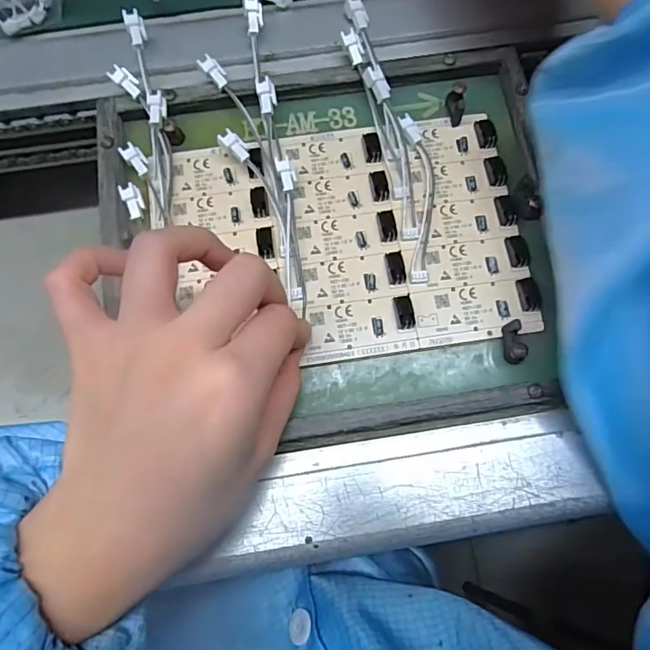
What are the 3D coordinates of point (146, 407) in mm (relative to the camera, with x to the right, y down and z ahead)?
(-61, 28, 169)

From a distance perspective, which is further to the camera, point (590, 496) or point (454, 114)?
point (454, 114)

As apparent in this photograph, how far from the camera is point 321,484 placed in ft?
0.74

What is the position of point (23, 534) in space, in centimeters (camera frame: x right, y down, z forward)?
(-10.7, 7.5, 17.6)

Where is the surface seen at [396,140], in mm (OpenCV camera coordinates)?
(40, -103, 274)

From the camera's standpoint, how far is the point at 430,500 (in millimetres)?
224

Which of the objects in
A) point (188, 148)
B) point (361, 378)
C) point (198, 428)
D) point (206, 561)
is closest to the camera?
point (198, 428)

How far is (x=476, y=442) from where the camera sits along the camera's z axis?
233 millimetres

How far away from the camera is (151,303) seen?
176 mm

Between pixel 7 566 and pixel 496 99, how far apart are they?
0.32 meters

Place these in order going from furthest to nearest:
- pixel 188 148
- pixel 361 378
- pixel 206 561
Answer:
pixel 188 148
pixel 361 378
pixel 206 561

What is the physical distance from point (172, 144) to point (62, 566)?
21.3 centimetres

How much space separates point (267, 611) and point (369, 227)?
0.856ft

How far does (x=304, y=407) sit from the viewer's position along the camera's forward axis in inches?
9.58

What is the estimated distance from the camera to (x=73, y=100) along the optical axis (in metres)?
0.29

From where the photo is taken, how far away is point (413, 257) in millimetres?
261

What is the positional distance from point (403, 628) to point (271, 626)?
9.1 cm

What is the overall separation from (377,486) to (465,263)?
0.405 ft

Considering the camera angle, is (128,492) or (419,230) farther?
(419,230)

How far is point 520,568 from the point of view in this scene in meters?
0.88

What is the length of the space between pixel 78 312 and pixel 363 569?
0.29 metres

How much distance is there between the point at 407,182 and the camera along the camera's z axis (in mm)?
269

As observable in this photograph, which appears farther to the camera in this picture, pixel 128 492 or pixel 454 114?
pixel 454 114
